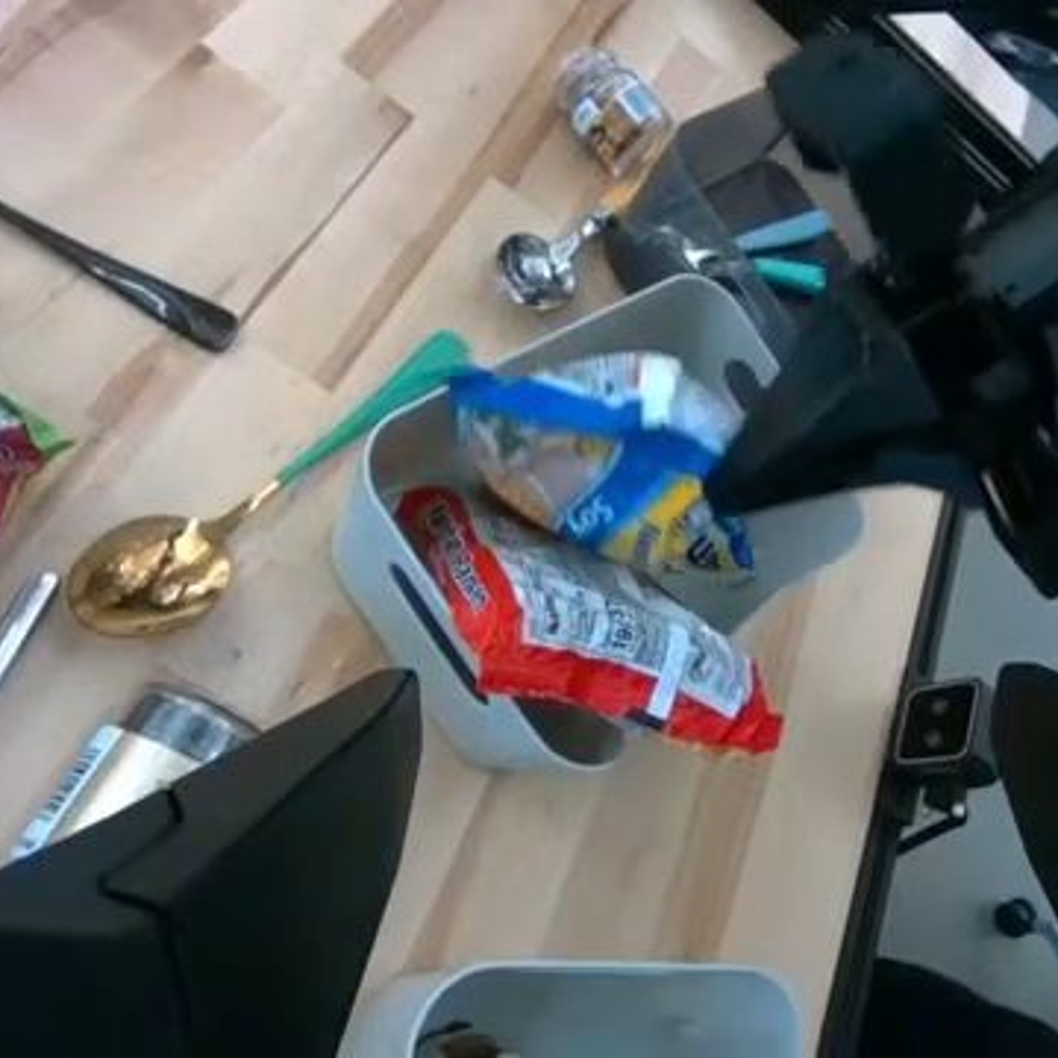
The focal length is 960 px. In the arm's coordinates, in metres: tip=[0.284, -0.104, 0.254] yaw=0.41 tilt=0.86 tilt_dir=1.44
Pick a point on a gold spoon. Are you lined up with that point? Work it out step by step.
Gold spoon: at (154, 571)
Spot straight below the gripper: (254, 833)
Gap right in the picture ≈ -0.047 m
Gap up in the picture ≈ 0.080 m
Picture right, in the arm's axes = (cos(yaw), sin(yaw)) = (cos(0.41), sin(0.41)) = (0.917, 0.399)
Picture up, in the arm's axes = (-sin(yaw), cos(yaw)) = (-0.399, 0.917)
Move = gap right * picture right + gap up * picture up = -0.047 * (0.917, 0.399) + 0.080 * (-0.399, 0.917) = (-0.075, 0.055) m
Target = tip + move = (0.284, -0.104) + (-0.075, 0.055) = (0.209, -0.049) m
Distance to move = sqrt((-0.075)^2 + 0.055^2) = 0.093 m
Lined up (within 0.02 m)? 0.093 >= 0.02, so no
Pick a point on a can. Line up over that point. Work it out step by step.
Can: at (180, 730)
Spot straight below the gripper: (254, 833)
Gap right in the picture ≈ -0.034 m
Gap up in the picture ≈ 0.026 m
Picture right, in the arm's axes = (cos(yaw), sin(yaw)) = (cos(0.41), sin(0.41)) = (0.917, 0.399)
Picture up, in the arm's axes = (-sin(yaw), cos(yaw)) = (-0.399, 0.917)
Move = gap right * picture right + gap up * picture up = -0.034 * (0.917, 0.399) + 0.026 * (-0.399, 0.917) = (-0.042, 0.010) m
Target = tip + move = (0.284, -0.104) + (-0.042, 0.010) = (0.242, -0.094) m
Distance to move = sqrt((-0.042)^2 + 0.010^2) = 0.043 m
Lined up before the move (within 0.02 m)? 0.043 >= 0.02, so no
